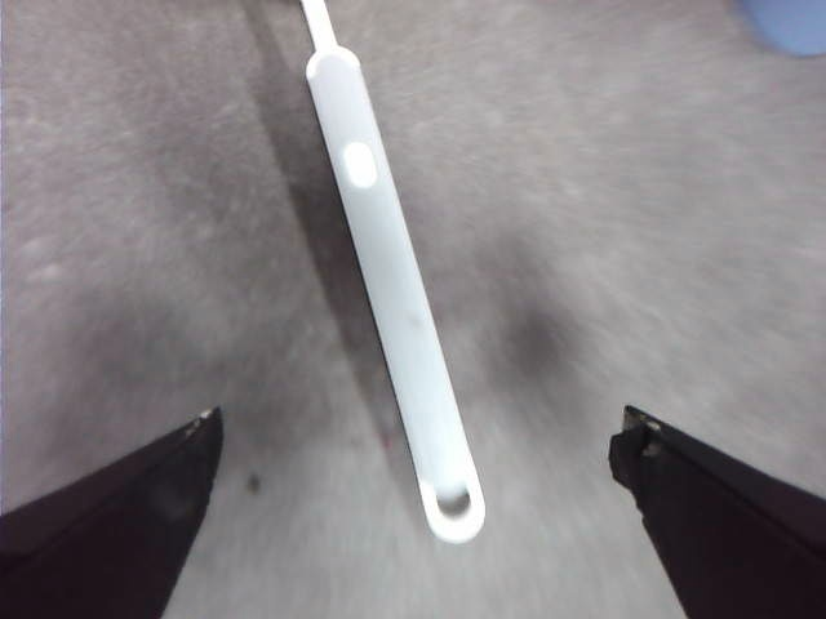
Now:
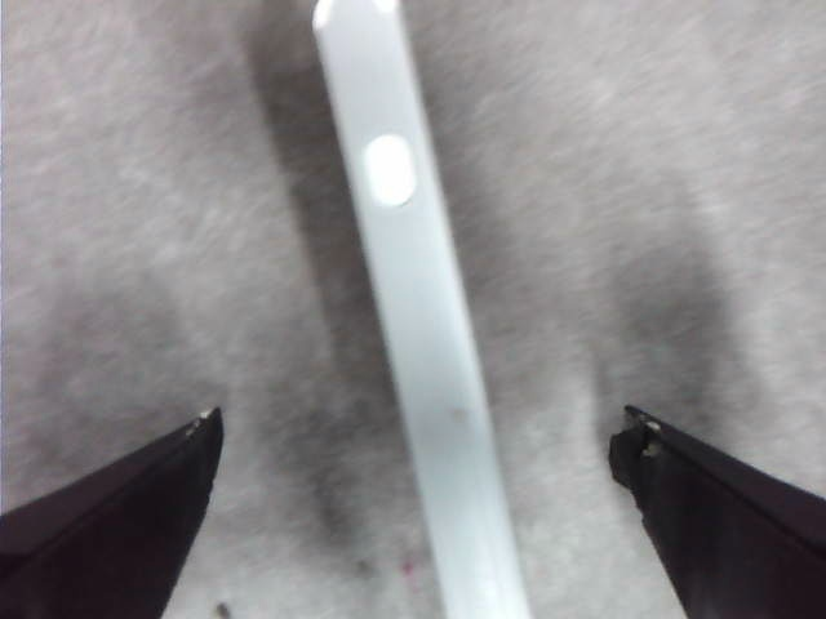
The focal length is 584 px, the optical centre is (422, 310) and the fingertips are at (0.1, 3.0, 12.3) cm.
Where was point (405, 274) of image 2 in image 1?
[373, 236]
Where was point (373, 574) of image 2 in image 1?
[362, 448]
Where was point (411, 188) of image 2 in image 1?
[374, 178]
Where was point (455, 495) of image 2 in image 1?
[417, 384]
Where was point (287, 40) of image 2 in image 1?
[281, 90]
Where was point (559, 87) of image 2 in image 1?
[467, 116]
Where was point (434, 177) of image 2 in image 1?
[388, 172]
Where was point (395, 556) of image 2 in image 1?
[377, 435]
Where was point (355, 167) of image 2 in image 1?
[337, 163]
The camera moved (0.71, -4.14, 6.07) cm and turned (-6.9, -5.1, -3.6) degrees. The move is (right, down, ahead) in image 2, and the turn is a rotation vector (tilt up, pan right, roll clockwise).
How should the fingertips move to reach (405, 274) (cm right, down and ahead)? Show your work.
Same point in image 1: (373, 236)
Lens distortion: small
With the camera's turn undone = (373, 236) rotated by (6.9, 5.1, 3.6) degrees = (432, 162)
Disparity in y = 162 - 274 = -112 px
Pixels from centre = 162 - 310 = -148 px
Depth = (focal length * move down - pixels from centre * move ahead) / disparity = (584 * (-4.14) - (-148) * 6.07) / (-112) = (-2417.76 - (-898.36)) / (-112) = -1519.4 / (-112) = 13.6 cm
Right of the camera = (x - centre x) * depth / focal length = (405 - 422) * 13.6 / 584 = -0.4 cm
Down from the camera = (y - centre y) * depth / focal length = (274 - 310) * 13.6 / 584 = -0.8 cm
From the fingertips = (right, down, depth) - fingertips = (-0.4, -0.8, 13.6) - (0.1, 3.0, 12.3) = (-0.5, -3.8, 1.3) cm
Would the fingertips close on that exact spot? no
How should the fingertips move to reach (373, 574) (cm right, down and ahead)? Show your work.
Same point in image 1: (362, 448)
Lens distortion: small
With the camera's turn undone = (362, 448) rotated by (6.9, 5.1, 3.6) degrees = (409, 373)
Disparity in y = 373 - 574 = -201 px
Pixels from centre = 373 - 310 = 63 px
Depth = (focal length * move down - pixels from centre * move ahead) / disparity = (584 * (-4.14) - 63 * 6.07) / (-201) = (-2417.76 - 382.41) / (-201) = -2800.17 / (-201) = 13.9 cm
Right of the camera = (x - centre x) * depth / focal length = (373 - 422) * 13.9 / 584 = -1.2 cm
Down from the camera = (y - centre y) * depth / focal length = (574 - 310) * 13.9 / 584 = 6.3 cm
From the fingertips = (right, down, depth) - fingertips = (-1.2, 6.3, 13.9) - (0.1, 3.0, 12.3) = (-1.3, 3.3, 1.6) cm
Would the fingertips close on that exact spot? no
